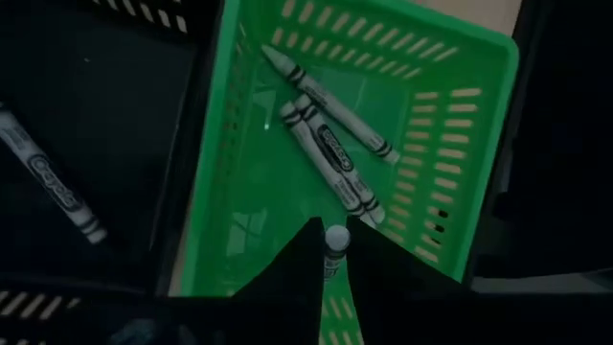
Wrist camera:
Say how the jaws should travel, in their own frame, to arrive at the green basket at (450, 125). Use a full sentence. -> In the gripper's frame, the offset from the fingertips to the green basket at (450, 125) is 5.7 centimeters to the right, 2.8 centimeters up and 4.8 centimeters forward.
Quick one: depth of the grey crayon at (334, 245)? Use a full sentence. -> In camera coordinates, the grey crayon at (334, 245) has a depth of 9.2 centimeters.
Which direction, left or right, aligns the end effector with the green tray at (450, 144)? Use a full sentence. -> Horizontally, the green tray at (450, 144) is offset from the gripper to the right.
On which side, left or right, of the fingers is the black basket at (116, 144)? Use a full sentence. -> With respect to the fingers, the black basket at (116, 144) is located on the left.
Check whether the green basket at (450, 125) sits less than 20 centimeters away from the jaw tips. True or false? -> true
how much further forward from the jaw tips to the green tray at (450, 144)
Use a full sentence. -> Only counting the approach direction, the green tray at (450, 144) is forward of the fingertip plane by 4.4 centimeters.
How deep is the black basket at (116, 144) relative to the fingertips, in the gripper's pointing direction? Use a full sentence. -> Projected onto the approach axis, the distance from the fingertips to the black basket at (116, 144) comes to 4.5 centimeters.
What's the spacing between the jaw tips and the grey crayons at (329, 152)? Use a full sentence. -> From the fingertips, the distance to the grey crayons at (329, 152) comes to 6.0 centimeters.
